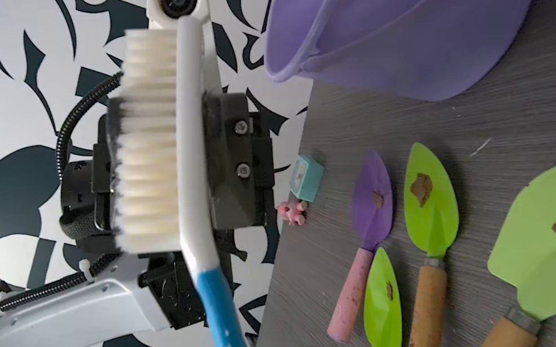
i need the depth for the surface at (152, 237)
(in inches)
4.7

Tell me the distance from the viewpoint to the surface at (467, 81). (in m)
0.374

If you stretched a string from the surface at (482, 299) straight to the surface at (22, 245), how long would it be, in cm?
73.3

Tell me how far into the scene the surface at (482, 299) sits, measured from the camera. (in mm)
336

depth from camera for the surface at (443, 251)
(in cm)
37.3

